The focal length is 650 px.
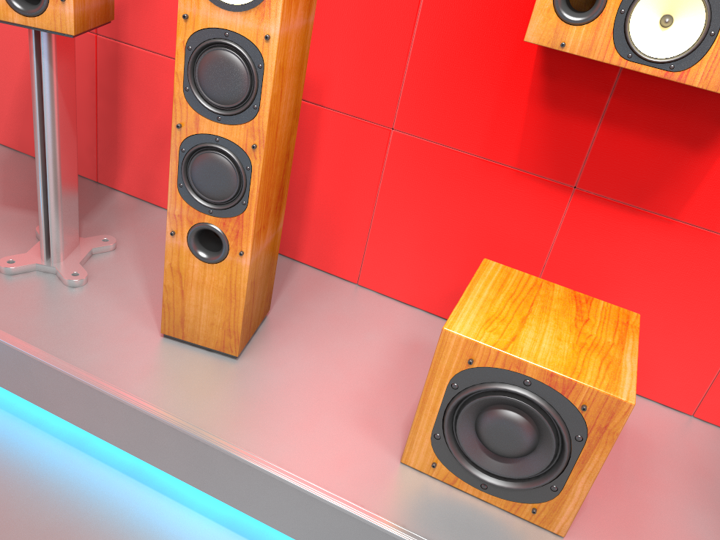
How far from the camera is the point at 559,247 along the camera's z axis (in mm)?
1706

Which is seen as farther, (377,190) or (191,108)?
(377,190)

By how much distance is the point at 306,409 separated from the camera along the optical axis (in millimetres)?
1482

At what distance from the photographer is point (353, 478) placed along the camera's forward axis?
1.33 m

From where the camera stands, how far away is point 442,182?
1760 mm

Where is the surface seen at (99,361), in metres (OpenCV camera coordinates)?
(-0.60, 0.21, 1.48)

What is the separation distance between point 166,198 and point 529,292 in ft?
4.23

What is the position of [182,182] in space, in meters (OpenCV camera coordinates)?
(-0.38, -0.19, 1.39)

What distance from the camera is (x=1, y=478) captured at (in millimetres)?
1457

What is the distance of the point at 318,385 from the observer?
1560 mm

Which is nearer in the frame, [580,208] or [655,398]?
[580,208]

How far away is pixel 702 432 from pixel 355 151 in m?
1.19

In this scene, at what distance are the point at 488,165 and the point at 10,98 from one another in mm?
1681

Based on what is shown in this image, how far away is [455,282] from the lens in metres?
1.86

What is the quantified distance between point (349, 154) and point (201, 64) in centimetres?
65

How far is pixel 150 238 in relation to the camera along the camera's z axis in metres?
2.00

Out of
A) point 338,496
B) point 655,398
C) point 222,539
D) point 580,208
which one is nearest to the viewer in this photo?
point 338,496

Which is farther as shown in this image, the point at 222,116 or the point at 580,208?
the point at 580,208

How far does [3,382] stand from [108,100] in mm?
982

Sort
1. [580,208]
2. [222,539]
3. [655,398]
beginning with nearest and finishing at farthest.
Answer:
[222,539] → [580,208] → [655,398]

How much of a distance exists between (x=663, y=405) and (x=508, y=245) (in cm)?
61

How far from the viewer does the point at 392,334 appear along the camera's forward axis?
1.81m

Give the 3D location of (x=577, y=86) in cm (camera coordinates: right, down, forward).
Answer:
(51, -43, 154)
